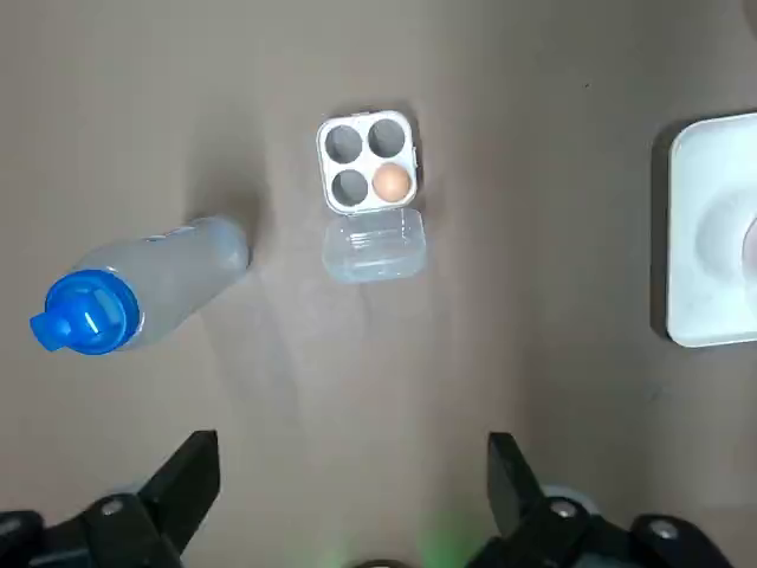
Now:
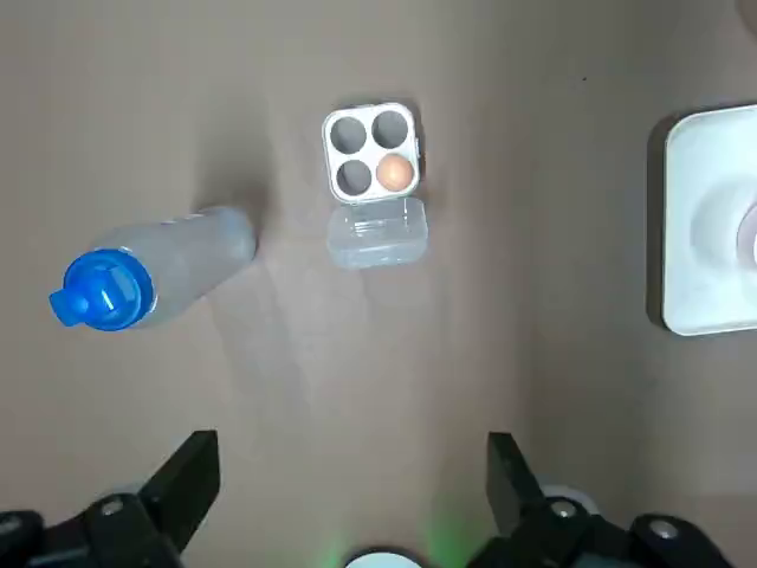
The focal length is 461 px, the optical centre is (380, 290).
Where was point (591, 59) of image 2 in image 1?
[594, 65]
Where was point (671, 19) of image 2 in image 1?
[675, 24]
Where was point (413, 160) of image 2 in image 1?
[410, 169]
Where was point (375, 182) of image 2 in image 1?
[371, 193]
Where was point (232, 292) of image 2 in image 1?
[225, 304]
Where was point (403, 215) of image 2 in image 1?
[401, 227]
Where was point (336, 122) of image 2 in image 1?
[331, 131]
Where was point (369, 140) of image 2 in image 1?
[365, 149]
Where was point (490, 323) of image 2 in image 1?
[489, 335]
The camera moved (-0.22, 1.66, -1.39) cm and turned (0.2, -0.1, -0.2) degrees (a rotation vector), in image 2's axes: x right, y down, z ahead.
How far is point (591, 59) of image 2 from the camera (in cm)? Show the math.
Same point in image 1: (594, 65)
Lens distortion: small
Corrected for the turn = (594, 65) rotated by (-0.2, 0.1, 0.2) degrees = (595, 68)
Disparity in y = 68 - 59 = 9 px, too small to triangulate
Estimated depth: about 50.8 cm
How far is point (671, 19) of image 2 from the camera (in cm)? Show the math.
Same point in image 1: (675, 24)
Lens distortion: small
Corrected for the turn = (675, 24) rotated by (-0.2, 0.1, 0.2) degrees = (676, 27)
Disparity in y = 27 - 19 = 8 px, too small to triangulate
Estimated depth: about 49.6 cm
